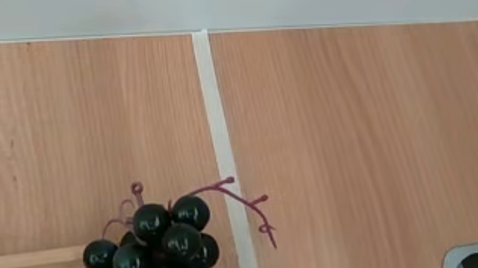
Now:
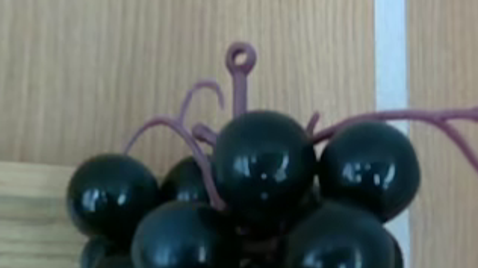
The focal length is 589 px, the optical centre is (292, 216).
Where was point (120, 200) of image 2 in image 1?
[104, 256]
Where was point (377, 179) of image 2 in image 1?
[191, 215]
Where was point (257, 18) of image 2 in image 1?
[154, 162]
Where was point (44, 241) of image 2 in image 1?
out of view
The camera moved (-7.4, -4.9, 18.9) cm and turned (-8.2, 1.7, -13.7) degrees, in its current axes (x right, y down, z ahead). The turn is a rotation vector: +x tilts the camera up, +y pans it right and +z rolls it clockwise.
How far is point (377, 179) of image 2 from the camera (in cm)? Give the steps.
In image 1: (191, 215)
Lens distortion: small
Corrected for the turn = (191, 215) rotated by (8.2, -1.7, 13.7) degrees = (185, 104)
Shift in x = 185 - 377 = -192 px
Pixels from centre = 185 - 292 = -107 px
Depth = (focal length · move right - pixels from centre · move ahead) / shift = (589 · (-7.4) - (-107) · 18.9) / (-192) = (-4358.6 - (-2022.3)) / (-192) = -2336.3 / (-192) = 12.2 cm
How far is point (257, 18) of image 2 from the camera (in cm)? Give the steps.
In image 1: (154, 162)
Lens distortion: small
Corrected for the turn = (154, 162) rotated by (8.2, -1.7, 13.7) degrees = (159, 41)
Shift in x = 159 - 257 = -98 px
Pixels from centre = 159 - 292 = -133 px
Depth = (focal length · move right - pixels from centre · move ahead) / shift = (589 · (-7.4) - (-133) · 18.9) / (-98) = (-4358.6 - (-2513.7)) / (-98) = -1844.9 / (-98) = 18.8 cm
